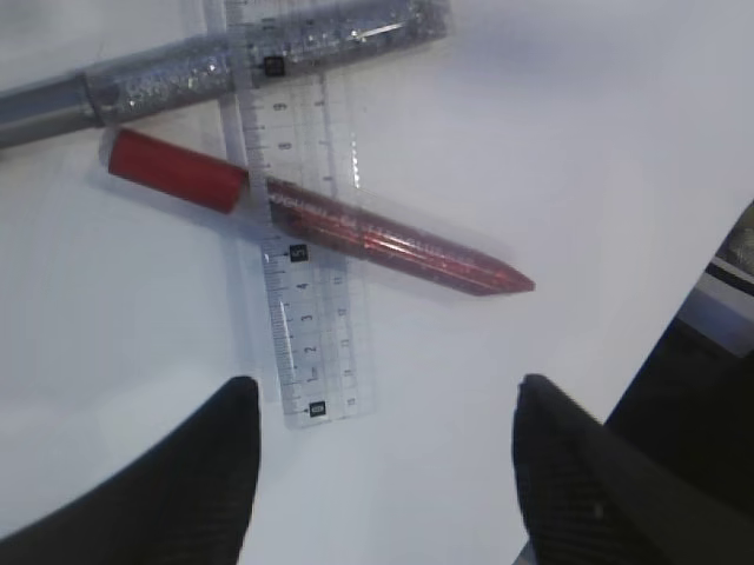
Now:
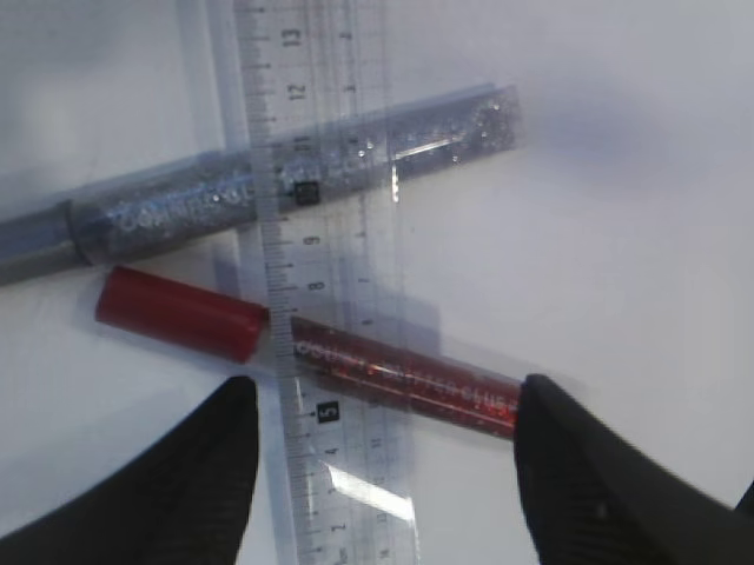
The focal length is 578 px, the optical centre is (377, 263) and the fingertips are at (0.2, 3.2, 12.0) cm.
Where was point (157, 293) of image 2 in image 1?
[157, 150]
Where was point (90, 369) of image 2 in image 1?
[104, 218]
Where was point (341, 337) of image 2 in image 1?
[306, 192]
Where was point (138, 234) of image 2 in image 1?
[141, 98]
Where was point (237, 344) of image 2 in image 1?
[222, 197]
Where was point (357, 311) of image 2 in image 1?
[319, 169]
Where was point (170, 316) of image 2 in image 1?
[168, 170]
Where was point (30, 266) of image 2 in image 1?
[56, 124]
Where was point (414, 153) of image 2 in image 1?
[361, 36]
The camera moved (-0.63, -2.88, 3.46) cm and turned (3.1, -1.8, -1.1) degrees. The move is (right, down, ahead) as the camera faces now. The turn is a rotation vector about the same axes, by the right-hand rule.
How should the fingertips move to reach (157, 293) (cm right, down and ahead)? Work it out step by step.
Same point in image 1: (157, 150)
Lens distortion: small
Corrected for the turn = (157, 150) rotated by (-3.1, 1.8, 1.1) degrees = (181, 179)
Shift in y = 179 - 293 = -114 px
Pixels from centre = 179 - 263 = -84 px
Depth = (focal length * move down - pixels from centre * move ahead) / shift = (578 * (-2.88) - (-84) * 3.46) / (-114) = (-1664.64 - (-290.64)) / (-114) = -1374 / (-114) = 12.1 cm
Right of the camera = (x - centre x) * depth / focal length = (157 - 377) * 12.1 / 578 = -4.6 cm
Down from the camera = (y - centre y) * depth / focal length = (293 - 263) * 12.1 / 578 = 0.6 cm
From the fingertips = (right, down, depth) - fingertips = (-4.6, 0.6, 12.1) - (0.2, 3.2, 12.0) = (-4.8, -2.6, 0.1) cm
Between the fingers? no
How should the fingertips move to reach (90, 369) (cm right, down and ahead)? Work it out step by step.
Same point in image 1: (104, 218)
Lens distortion: small
Corrected for the turn = (104, 218) rotated by (-3.1, 1.8, 1.1) degrees = (127, 245)
Shift in y = 245 - 369 = -124 px
Pixels from centre = 245 - 263 = -18 px
Depth = (focal length * move down - pixels from centre * move ahead) / shift = (578 * (-2.88) - (-18) * 3.46) / (-124) = (-1664.64 - (-62.28)) / (-124) = -1602.36 / (-124) = 12.9 cm
Right of the camera = (x - centre x) * depth / focal length = (90 - 377) * 12.9 / 578 = -6.4 cm
Down from the camera = (y - centre y) * depth / focal length = (369 - 263) * 12.9 / 578 = 2.4 cm
From the fingertips = (right, down, depth) - fingertips = (-6.4, 2.4, 12.9) - (0.2, 3.2, 12.0) = (-6.6, -0.8, 0.9) cm
Between the fingers? no
